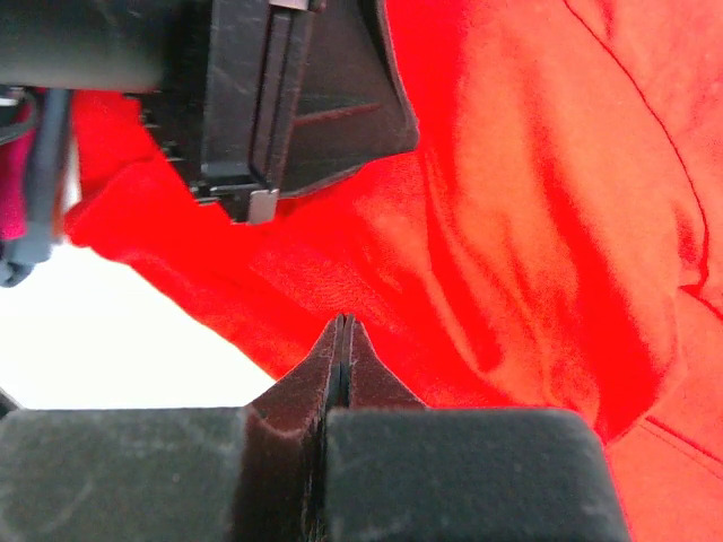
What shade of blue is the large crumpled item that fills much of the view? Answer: The large crumpled item isn't blue; it's bright red.
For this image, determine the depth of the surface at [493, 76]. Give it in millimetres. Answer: 169
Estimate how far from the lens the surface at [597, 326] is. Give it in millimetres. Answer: 175
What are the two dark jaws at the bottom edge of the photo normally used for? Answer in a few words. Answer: Gripping and picking up objects
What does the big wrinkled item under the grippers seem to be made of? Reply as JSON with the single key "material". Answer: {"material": "fabric"}
